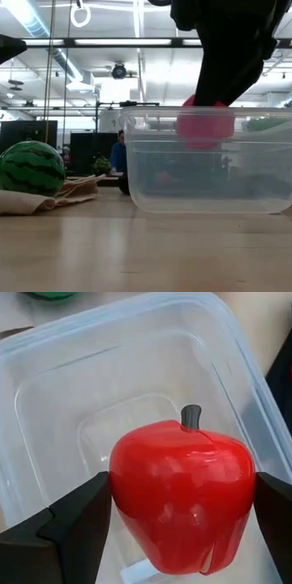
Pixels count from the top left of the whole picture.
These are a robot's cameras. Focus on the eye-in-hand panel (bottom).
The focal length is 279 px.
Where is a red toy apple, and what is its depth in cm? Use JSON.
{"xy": [181, 493], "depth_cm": 9.1}
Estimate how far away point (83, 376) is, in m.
0.208
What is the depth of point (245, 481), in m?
0.097
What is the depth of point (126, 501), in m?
0.099
